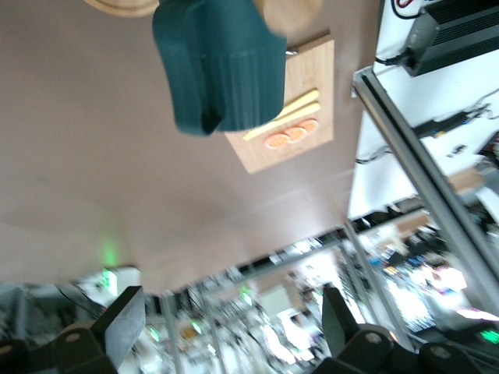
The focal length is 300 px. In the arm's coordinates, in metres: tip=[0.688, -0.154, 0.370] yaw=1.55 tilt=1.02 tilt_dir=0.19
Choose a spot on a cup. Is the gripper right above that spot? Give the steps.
Cup: pixel (221, 65)
Going straight down, the gripper lands: above the picture
Offset right in the picture ≈ 0.035 m
Offset up in the picture ≈ 0.055 m, after correcting for the viewing angle (in raw pixels, the point is below the landing spot)
Picture right, in the arm's axes = (cos(yaw), sin(yaw)) = (cos(1.55), sin(1.55)) = (0.021, 1.000)
Picture up, in the arm's axes = (-sin(yaw), cos(yaw)) = (-1.000, 0.021)
Move = offset right * picture right + offset up * picture up = 0.035 * (0.021, 1.000) + 0.055 * (-1.000, 0.021) = (-0.054, 0.036) m
New position = tip + move = (0.688, -0.154) + (-0.054, 0.036) = (0.634, -0.118) m
Distance to move = sqrt((-0.054)^2 + 0.036^2) = 0.065 m
Lined up (within 0.02 m)? 0.065 >= 0.02, so no
